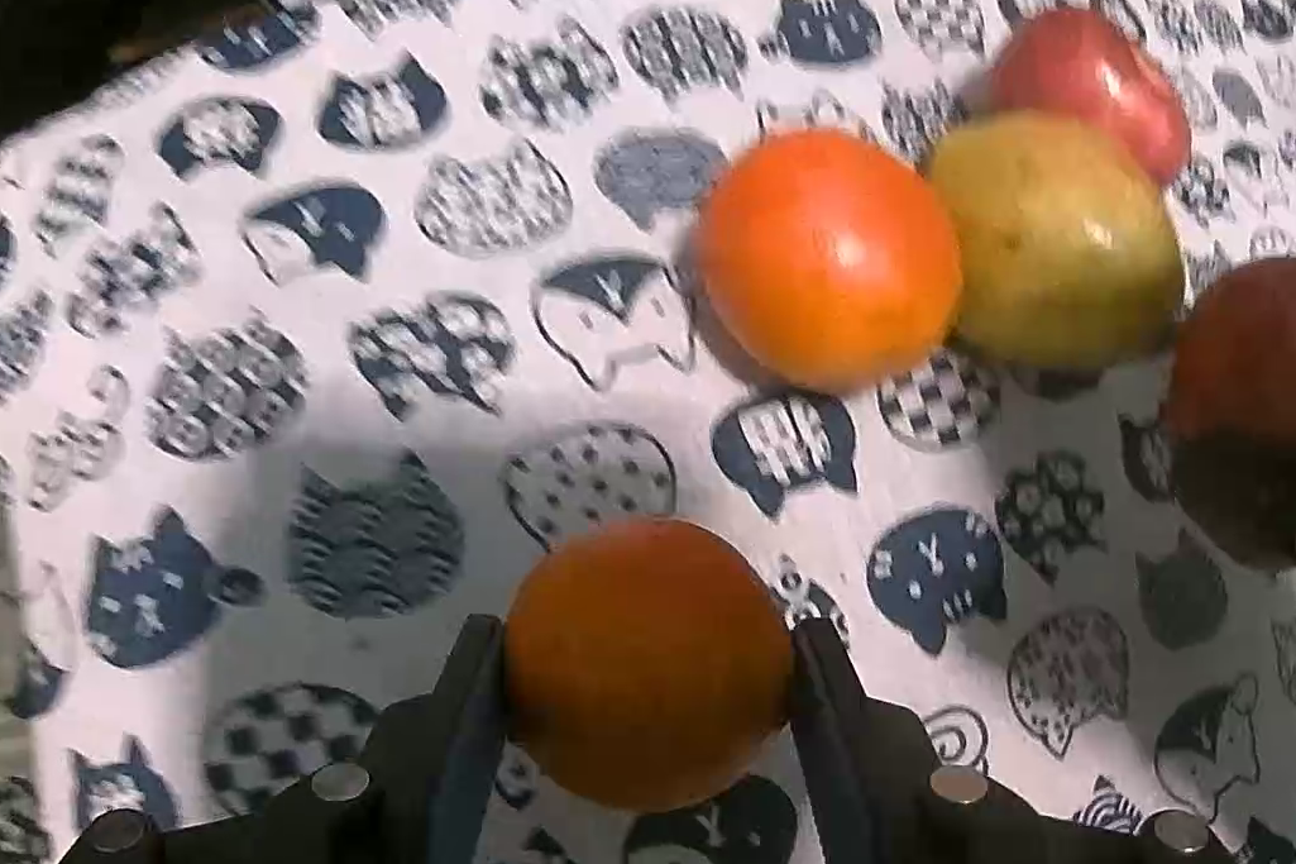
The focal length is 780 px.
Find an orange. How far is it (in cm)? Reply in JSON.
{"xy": [651, 657], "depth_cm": 10.1}
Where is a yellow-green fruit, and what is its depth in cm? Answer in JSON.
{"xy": [1066, 240], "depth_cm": 16.4}
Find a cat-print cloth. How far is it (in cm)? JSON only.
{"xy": [329, 320], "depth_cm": 17.7}
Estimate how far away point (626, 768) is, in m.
0.101
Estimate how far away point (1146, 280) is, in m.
0.163
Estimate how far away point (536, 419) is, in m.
0.183
